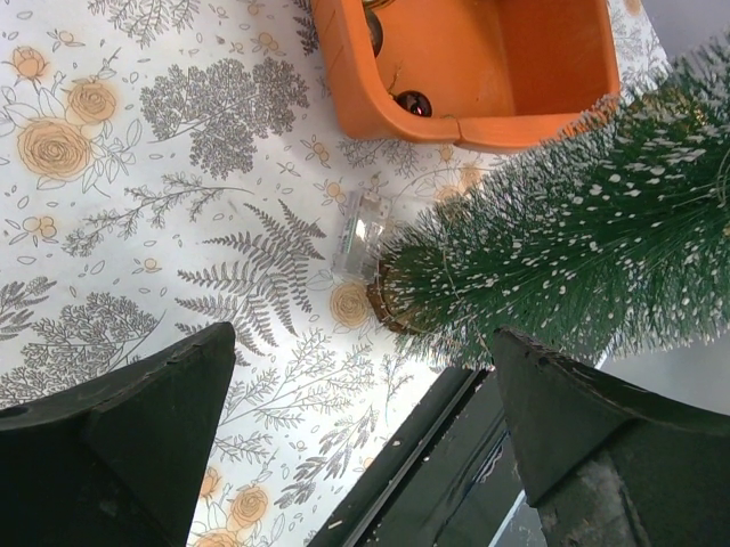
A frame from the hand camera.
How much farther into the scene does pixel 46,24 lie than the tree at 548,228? 11.1 cm
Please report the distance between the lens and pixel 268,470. 34.0 cm
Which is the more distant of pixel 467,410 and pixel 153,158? pixel 467,410
